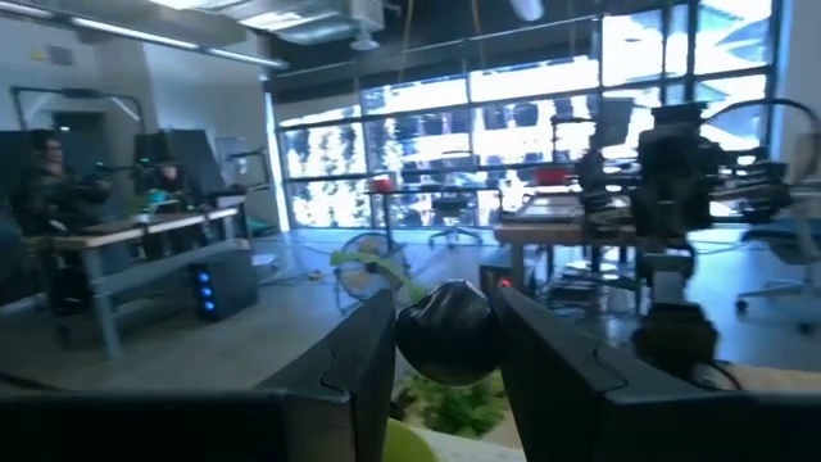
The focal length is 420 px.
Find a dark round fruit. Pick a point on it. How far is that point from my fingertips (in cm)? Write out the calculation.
Where the fingertips would meet: at (451, 307), depth ≈ 11.0 cm
Dark round fruit: at (448, 336), depth ≈ 9.2 cm
Ahead = object depth − fingertip depth = 9.2 − 11.0 = -1.8 cm
Right of the fingertips ≈ -0.2 cm
Down from the fingertips ≈ 0.3 cm
Total distance = √(ahead² + right² + down²) = √((-1.8)² + (-0.2)² + 0.3²) = 1.8 cm
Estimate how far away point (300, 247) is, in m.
4.95
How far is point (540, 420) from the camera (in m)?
0.08
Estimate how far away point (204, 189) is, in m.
3.64
